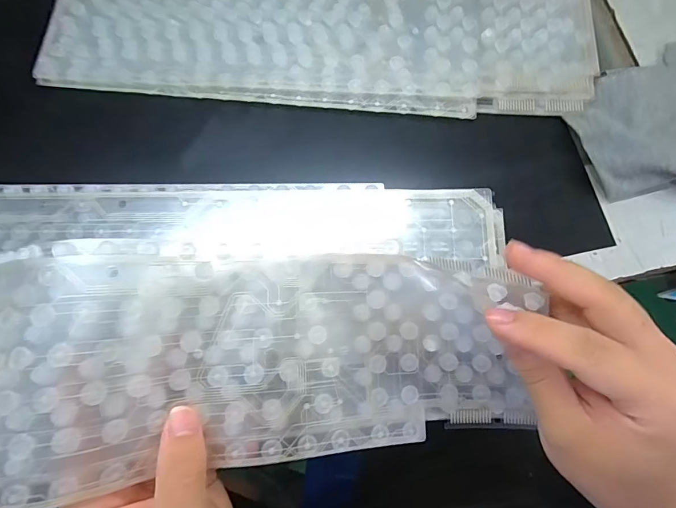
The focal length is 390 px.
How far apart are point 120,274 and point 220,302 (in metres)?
0.05

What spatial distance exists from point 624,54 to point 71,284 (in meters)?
0.39

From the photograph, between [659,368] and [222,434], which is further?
[222,434]

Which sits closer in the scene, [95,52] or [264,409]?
[264,409]

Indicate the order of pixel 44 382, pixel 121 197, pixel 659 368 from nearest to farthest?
1. pixel 659 368
2. pixel 44 382
3. pixel 121 197

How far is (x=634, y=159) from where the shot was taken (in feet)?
0.78

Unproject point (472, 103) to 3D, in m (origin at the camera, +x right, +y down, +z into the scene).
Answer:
(0.096, -0.107, 0.267)

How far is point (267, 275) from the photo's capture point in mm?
228

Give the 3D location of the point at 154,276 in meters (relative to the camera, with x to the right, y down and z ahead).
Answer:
(-0.098, 0.012, 0.215)

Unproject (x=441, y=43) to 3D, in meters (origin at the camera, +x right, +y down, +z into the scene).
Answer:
(0.077, -0.156, 0.278)

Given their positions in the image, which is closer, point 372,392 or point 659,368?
point 659,368

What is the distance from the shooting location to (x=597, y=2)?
0.952 ft

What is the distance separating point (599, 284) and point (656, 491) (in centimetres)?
9.7

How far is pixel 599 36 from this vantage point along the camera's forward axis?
284mm

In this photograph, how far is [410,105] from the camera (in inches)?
10.68

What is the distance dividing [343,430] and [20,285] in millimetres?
183

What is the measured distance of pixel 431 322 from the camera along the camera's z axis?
23.0 cm

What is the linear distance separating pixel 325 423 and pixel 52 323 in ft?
0.48

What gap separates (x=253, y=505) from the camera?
507 mm

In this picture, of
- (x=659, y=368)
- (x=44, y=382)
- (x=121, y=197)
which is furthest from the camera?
(x=121, y=197)

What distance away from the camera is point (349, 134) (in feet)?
0.90

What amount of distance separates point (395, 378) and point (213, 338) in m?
0.11

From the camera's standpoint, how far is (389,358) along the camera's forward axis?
232mm
